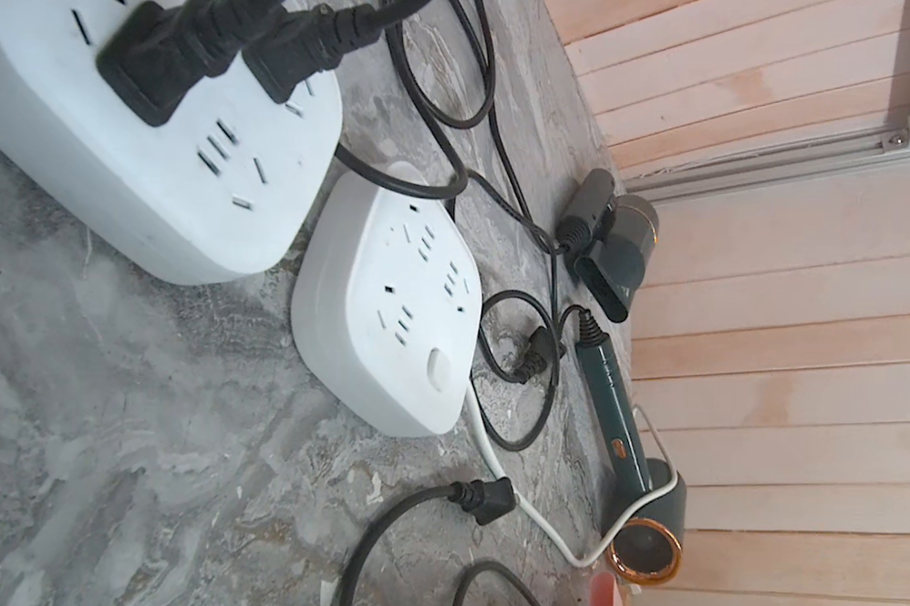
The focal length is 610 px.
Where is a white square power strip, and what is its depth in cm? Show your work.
Location: (387, 292)
Endpoints: (356, 413), (426, 200)
Size in the image = √((426 - 356)² + (413 - 200)²) = 224 px
True size ≈ 9.1 cm
Depth = focal length × true size / size in the image = 610 × 9.1 / 224 = 24.8 cm
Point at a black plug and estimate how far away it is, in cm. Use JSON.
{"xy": [483, 498], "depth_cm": 33.0}
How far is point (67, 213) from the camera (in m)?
0.16
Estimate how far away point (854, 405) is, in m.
0.73
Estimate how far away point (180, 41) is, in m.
0.14
